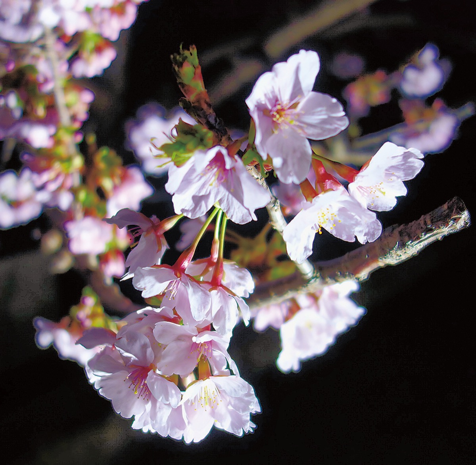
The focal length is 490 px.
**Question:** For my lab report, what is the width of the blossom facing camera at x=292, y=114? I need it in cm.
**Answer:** 3.1

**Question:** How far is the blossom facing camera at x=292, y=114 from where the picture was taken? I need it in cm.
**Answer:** 12.2

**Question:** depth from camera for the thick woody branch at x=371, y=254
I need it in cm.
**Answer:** 16.9

